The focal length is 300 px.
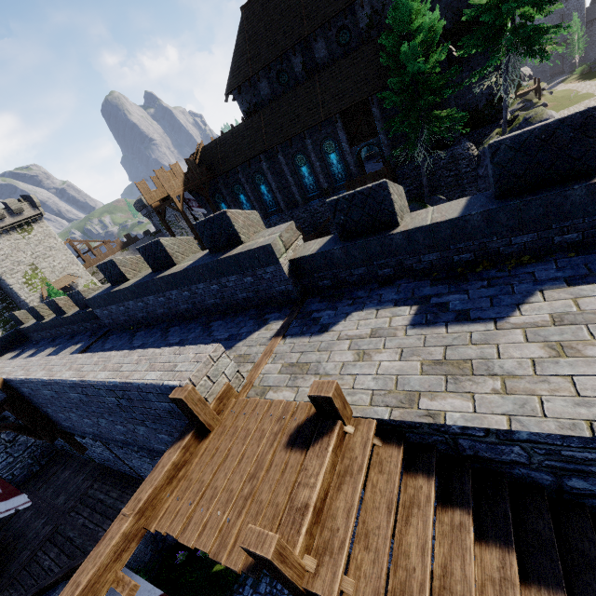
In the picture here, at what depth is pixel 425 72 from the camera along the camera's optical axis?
59.7 ft

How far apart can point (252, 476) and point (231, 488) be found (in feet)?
0.99

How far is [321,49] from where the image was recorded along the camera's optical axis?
79.7 feet

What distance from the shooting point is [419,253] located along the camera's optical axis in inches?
236

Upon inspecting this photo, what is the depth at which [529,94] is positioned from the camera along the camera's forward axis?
49.3m

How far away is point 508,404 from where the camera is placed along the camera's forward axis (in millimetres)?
3283

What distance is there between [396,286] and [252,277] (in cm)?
357

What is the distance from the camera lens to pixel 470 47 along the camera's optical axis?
17.6 meters

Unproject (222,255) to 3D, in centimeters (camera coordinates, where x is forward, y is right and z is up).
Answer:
(795, -203, 113)

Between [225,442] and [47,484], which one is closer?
[225,442]

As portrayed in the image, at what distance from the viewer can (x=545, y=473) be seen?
323cm

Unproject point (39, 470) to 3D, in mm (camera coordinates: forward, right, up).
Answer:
(17406, -15094, -10090)

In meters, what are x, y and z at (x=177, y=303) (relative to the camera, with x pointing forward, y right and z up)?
(9.79, -3.96, -0.17)

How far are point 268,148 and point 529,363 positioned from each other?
28288 mm

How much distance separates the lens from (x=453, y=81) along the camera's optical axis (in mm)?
22438

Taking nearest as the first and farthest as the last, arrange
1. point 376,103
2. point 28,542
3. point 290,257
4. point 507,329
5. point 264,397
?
point 507,329 → point 264,397 → point 290,257 → point 28,542 → point 376,103

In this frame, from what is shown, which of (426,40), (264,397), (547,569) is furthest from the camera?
(426,40)

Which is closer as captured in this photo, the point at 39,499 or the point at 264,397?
the point at 264,397

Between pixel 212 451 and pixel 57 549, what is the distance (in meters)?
13.9

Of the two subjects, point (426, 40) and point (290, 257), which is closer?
point (290, 257)

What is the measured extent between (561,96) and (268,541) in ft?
248

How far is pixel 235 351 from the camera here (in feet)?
22.6

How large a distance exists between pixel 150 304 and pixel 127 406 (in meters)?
5.03
